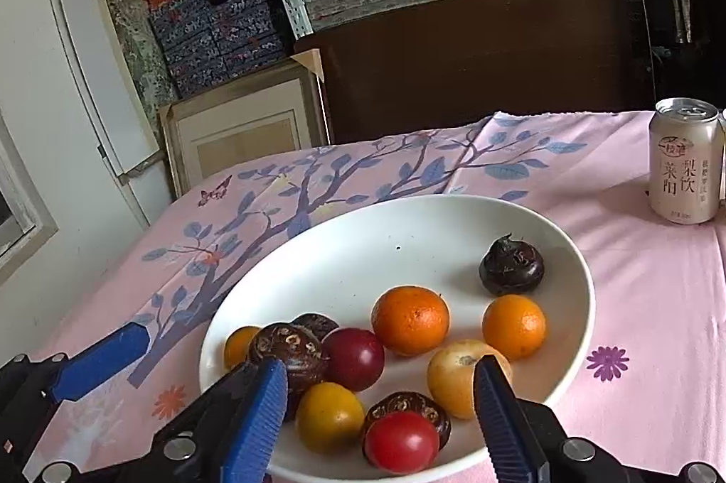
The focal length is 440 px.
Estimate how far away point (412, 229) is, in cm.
37.2
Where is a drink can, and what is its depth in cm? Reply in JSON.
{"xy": [685, 131], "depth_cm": 25.3}
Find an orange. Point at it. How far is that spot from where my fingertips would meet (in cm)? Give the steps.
Where the fingertips would meet: at (386, 375), depth ≈ 12.9 cm
Orange: at (408, 317), depth ≈ 24.6 cm
Ahead = object depth − fingertip depth = 24.6 − 12.9 = 11.7 cm
Right of the fingertips ≈ 1.4 cm
Down from the fingertips ≈ -0.2 cm
Total distance = √(ahead² + right² + down²) = √(11.7² + 1.4² + (-0.2)²) = 11.8 cm
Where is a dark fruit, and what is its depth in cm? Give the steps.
Pixel: (511, 266)
Edge pixels: (485, 255), (538, 284)
Apparent span = √((538 − 485)² + (284 − 255)²) = 60 px
True span ≈ 4.0 cm
Distance from the camera = focal length × true span ÷ apparent span = 440 × 4.0 ÷ 60 = 29.3 cm
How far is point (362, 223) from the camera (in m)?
0.38
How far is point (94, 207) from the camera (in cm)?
121.0
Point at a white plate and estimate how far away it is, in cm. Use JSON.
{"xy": [432, 243], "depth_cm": 35.9}
